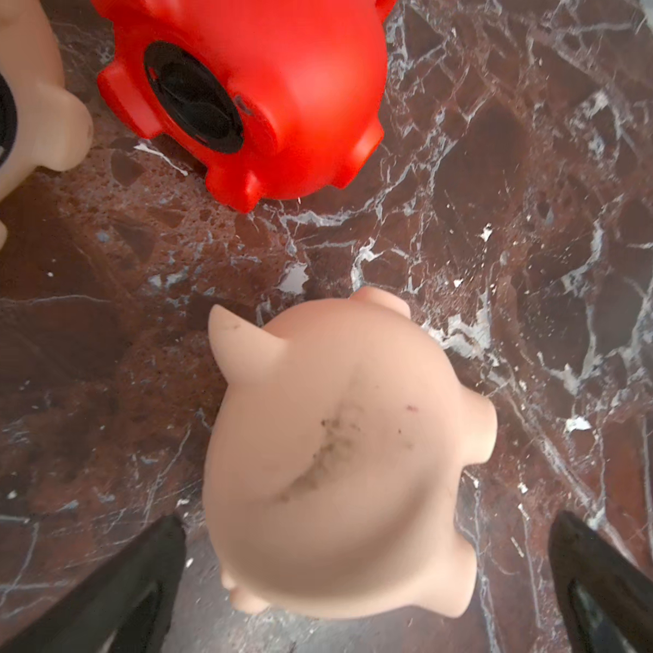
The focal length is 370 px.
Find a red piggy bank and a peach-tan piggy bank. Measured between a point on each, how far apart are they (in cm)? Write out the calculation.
Red piggy bank: at (256, 80), depth ≈ 12.6 cm
Peach-tan piggy bank: at (350, 425), depth ≈ 11.7 cm
Offset across the image ≈ 11.4 cm
Depth offset = 12.6 - 11.7 = 0.9 cm
Total distance = √(offset across the image² + depth offset²) = √(11.4² + 0.9²) = 11.4 cm
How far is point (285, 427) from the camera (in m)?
0.12
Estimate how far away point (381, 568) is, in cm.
10.9
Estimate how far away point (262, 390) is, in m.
0.12
